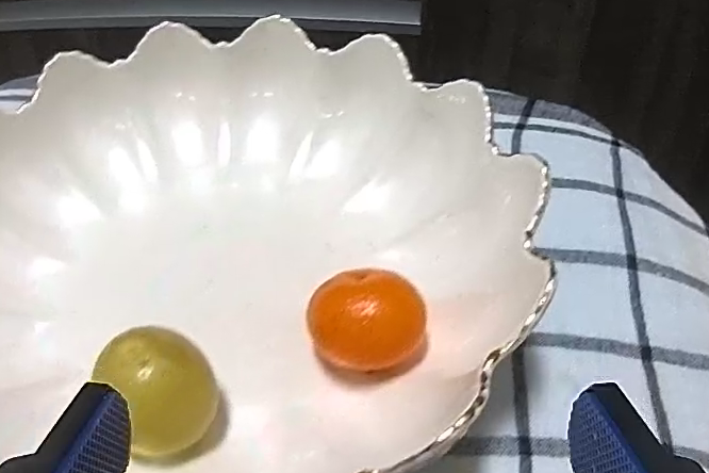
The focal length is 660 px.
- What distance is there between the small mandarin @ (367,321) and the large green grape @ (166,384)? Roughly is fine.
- about 77 mm
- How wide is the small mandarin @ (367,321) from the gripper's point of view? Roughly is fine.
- about 46 mm
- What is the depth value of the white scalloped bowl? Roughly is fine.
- about 347 mm
